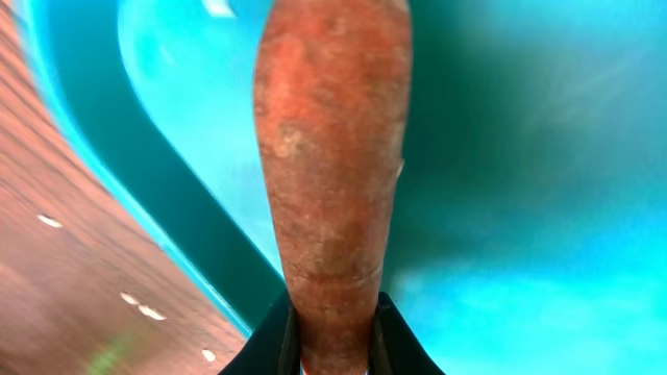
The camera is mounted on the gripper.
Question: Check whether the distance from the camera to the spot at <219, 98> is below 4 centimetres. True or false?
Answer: false

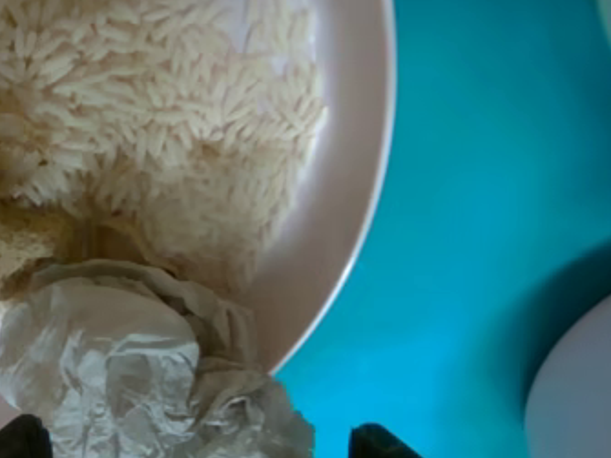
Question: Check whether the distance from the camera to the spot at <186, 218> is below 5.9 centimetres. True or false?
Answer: false

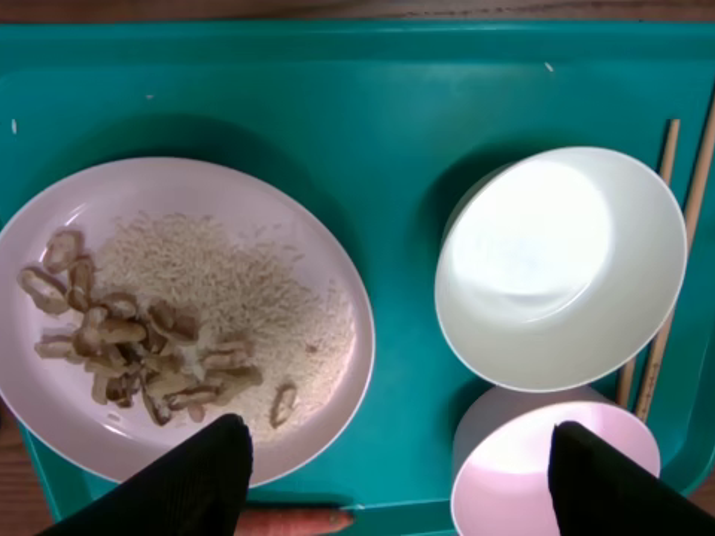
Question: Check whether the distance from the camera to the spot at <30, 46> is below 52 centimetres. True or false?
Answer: true

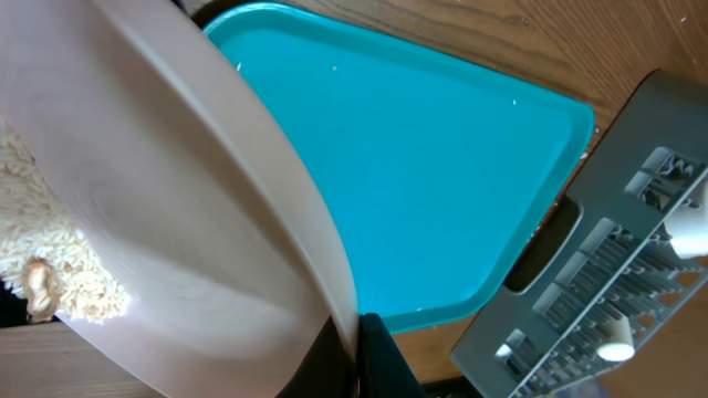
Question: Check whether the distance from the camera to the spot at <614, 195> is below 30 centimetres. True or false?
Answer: false

